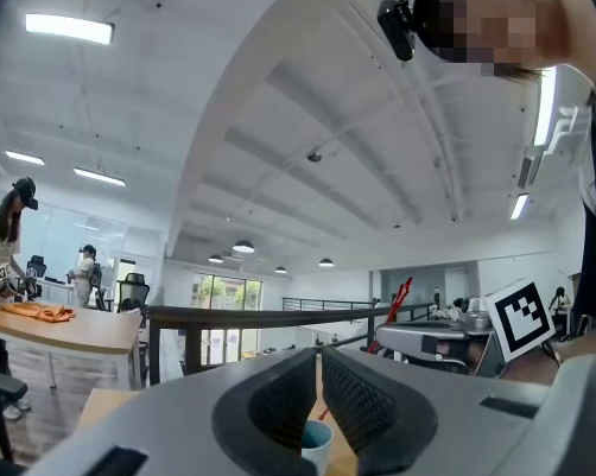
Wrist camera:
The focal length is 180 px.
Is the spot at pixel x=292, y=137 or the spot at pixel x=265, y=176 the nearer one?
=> the spot at pixel x=292, y=137
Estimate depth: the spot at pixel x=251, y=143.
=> about 3.33 meters
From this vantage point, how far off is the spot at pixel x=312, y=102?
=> about 2.35 meters
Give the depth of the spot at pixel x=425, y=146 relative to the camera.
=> about 2.35 meters
